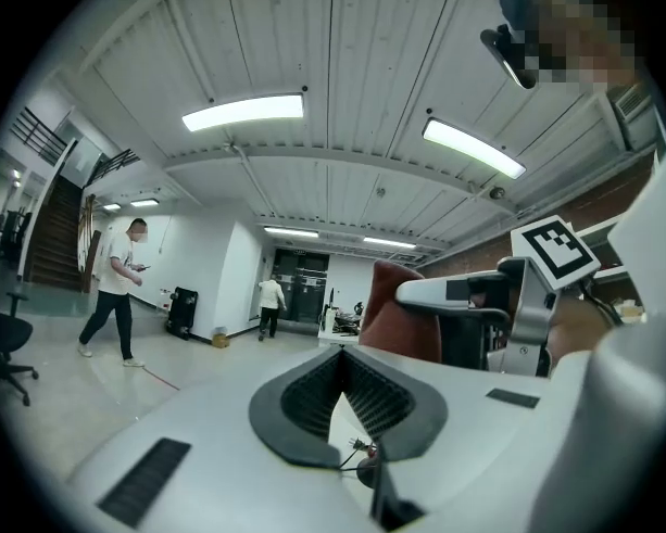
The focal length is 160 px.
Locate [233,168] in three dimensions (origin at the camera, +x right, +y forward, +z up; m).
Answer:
(-1.556, 2.116, 1.514)

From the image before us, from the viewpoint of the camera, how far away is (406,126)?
4.211 feet

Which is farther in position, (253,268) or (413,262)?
(413,262)

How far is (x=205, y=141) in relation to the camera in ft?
5.116

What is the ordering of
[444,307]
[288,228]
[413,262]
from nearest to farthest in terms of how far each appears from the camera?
[444,307] < [288,228] < [413,262]

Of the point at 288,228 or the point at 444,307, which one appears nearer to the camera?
the point at 444,307

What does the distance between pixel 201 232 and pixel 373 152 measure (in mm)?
3310

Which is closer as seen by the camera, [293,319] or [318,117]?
[318,117]

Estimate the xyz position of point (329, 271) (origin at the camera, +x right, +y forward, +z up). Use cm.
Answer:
(-9.5, 470.7, -15.7)

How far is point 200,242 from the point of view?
2.691 metres

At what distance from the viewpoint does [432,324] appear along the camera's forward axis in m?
0.146

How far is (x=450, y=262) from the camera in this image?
364.4cm

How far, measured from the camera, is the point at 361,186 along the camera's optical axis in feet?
7.772

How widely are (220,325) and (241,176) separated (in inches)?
103.02

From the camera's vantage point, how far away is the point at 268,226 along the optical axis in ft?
10.733

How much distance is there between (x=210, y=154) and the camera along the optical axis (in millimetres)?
1693

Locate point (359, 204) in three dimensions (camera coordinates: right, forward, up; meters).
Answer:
(0.469, 2.852, 1.128)

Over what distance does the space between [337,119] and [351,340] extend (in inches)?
88.75

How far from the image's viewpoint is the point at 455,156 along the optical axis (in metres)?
1.449

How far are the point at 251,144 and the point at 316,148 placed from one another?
0.855m

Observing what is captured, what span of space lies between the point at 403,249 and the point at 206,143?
4.629 metres

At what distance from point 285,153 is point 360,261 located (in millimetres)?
3579

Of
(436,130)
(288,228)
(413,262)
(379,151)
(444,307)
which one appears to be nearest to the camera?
(444,307)
